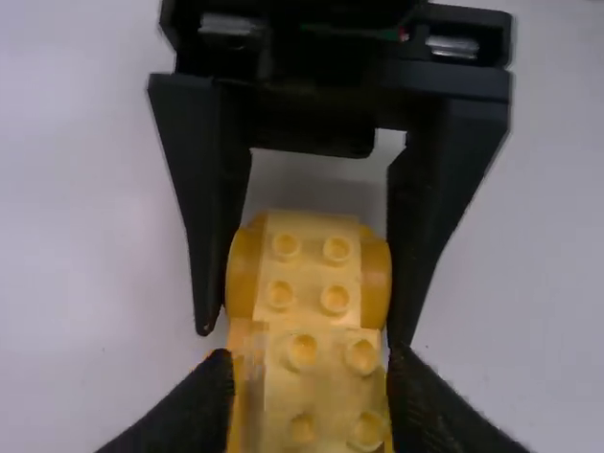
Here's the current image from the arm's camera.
Find the distance between pixel x=451, y=165 and the camera. Give it in centimeters. Round it. Format: JSON
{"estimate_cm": 10}
Pixel x=561, y=25 vs pixel x=519, y=310: is the first one farther from the camera? Format: JSON
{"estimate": true}
What's farther from the viewpoint: pixel x=83, y=144 or pixel x=336, y=374? Format: JSON
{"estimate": "pixel x=83, y=144"}
What's the camera's distance to pixel x=29, y=320, in centimeters? Round it. Format: JSON
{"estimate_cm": 15}
What depth does the camera see pixel x=536, y=410 at, in centimeters? Round it. Format: JSON
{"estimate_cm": 14}
I need the actual distance from pixel x=29, y=320 to pixel x=536, y=410, not the on-screen one. Give it in centimeters. Round it. Format: JSON
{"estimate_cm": 20}
Distance of pixel x=451, y=165 relative to pixel x=83, y=144, in centimeters? Round it. Format: JSON
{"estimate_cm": 18}
